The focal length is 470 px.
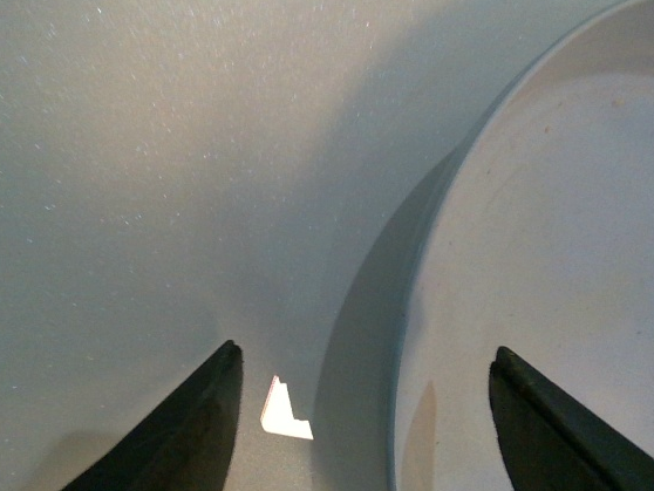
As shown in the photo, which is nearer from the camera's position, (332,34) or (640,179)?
(332,34)

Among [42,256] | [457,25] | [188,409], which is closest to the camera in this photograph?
[188,409]

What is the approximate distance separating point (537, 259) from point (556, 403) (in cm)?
5.8

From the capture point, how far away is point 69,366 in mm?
101

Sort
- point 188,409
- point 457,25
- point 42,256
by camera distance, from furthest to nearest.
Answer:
1. point 457,25
2. point 42,256
3. point 188,409

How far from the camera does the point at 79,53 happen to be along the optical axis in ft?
0.324

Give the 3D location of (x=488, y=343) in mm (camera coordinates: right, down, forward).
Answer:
(43, 26, 125)

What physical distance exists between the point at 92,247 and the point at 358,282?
6.2 cm

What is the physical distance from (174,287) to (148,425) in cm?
4.0

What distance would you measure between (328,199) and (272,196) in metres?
0.014

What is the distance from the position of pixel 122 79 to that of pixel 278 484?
0.101 metres

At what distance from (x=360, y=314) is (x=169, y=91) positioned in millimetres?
69

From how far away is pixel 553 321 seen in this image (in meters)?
0.132

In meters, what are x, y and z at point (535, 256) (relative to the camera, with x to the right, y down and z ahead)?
(0.058, 0.003, 0.130)

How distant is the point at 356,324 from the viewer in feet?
0.386

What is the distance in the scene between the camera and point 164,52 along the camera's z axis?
4.09 inches

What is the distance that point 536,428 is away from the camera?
3.22 inches

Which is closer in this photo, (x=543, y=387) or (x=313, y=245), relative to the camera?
(x=543, y=387)

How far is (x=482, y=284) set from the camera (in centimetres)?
12.4

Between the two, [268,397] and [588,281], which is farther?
[588,281]

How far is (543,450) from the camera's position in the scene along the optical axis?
80 millimetres

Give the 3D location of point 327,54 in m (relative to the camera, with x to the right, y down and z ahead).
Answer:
(0.000, -0.047, 0.116)

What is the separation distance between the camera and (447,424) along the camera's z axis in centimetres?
12.2
